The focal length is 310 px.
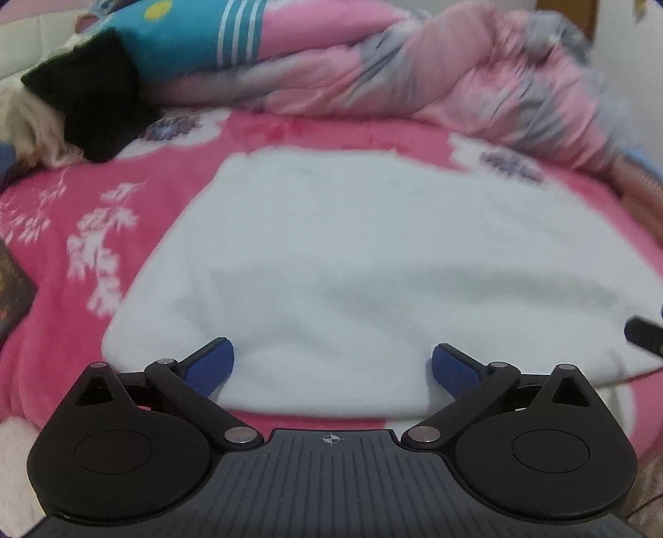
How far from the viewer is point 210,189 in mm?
226

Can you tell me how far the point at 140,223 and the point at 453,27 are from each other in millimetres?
654

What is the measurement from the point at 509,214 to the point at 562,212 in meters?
0.11

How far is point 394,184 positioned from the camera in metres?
0.28

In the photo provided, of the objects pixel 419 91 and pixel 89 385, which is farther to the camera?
pixel 419 91

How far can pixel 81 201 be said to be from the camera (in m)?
0.24

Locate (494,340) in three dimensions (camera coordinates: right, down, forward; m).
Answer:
(0.089, 0.037, 0.153)

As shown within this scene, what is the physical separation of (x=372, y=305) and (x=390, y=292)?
1.3 cm

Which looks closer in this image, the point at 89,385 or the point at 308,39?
the point at 89,385

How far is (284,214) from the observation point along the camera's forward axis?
21.1 cm

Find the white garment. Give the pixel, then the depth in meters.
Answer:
(352, 257), 0.178 meters

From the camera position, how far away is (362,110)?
0.49 m

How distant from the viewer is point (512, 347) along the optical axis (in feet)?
0.49

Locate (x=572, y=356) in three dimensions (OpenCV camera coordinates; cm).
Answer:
(14.8, 5.1, 14.4)

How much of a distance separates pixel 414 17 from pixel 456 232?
27.29 inches

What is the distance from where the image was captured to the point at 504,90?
1.567ft

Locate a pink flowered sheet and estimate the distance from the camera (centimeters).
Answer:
[265,137], 41.2 centimeters

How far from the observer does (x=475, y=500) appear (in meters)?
0.04
